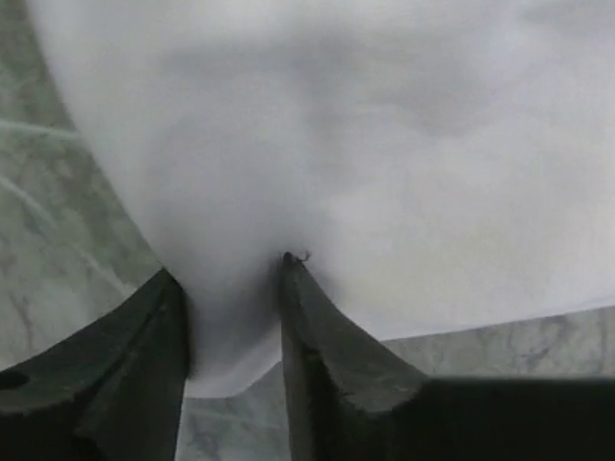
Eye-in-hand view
Which is closer: the spot at pixel x=477, y=374, the spot at pixel x=56, y=109?
Options: the spot at pixel x=477, y=374 | the spot at pixel x=56, y=109
Answer: the spot at pixel x=56, y=109
Say whether the spot at pixel x=520, y=125 is located less than 200 mm from the camera that shot this.
Options: Yes | No
Answer: Yes
What's the range from the camera to the spot at pixel x=199, y=48?
Options: 490 mm | 110 mm | 232 mm
Answer: 110 mm
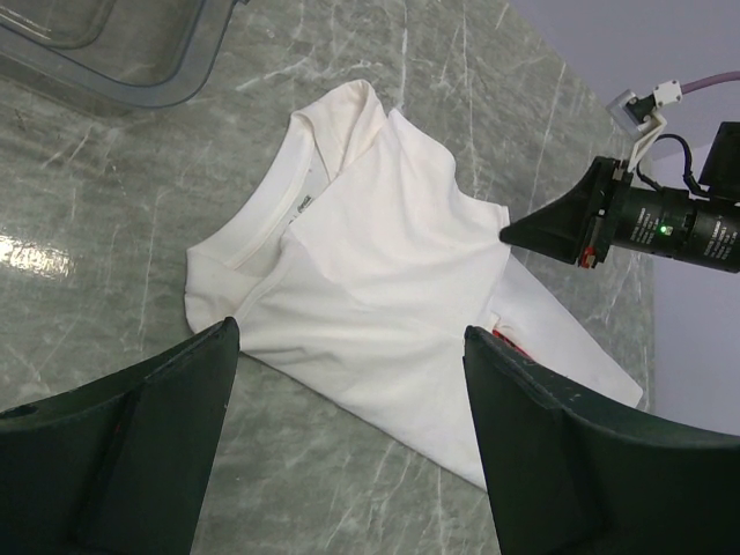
Which is closer: the spot at pixel x=596, y=478, the spot at pixel x=118, y=365?
Options: the spot at pixel x=596, y=478 | the spot at pixel x=118, y=365
Answer: the spot at pixel x=596, y=478
Say whether the spot at pixel x=179, y=510 is located less than 80 mm from the camera that shot this.
Options: No | Yes
Answer: No
What's the range from the camera to the spot at pixel x=274, y=360?
Options: 336 mm | 606 mm
Answer: 336 mm
